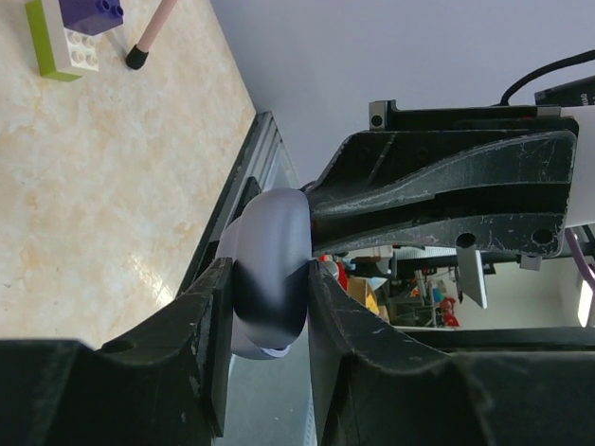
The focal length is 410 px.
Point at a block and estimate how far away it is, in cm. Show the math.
Location: (92, 12)
Opposite edges: (62, 13), (123, 13)
Size in pixels = 123 − 62 = 61 px
Actual size ≈ 5.2 cm
Distance from the camera = focal length × actual size / size in pixels = 410 × 5.2 / 61 = 35.0 cm
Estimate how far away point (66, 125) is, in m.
0.38
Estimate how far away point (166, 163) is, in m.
0.52
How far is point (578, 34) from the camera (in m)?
0.67
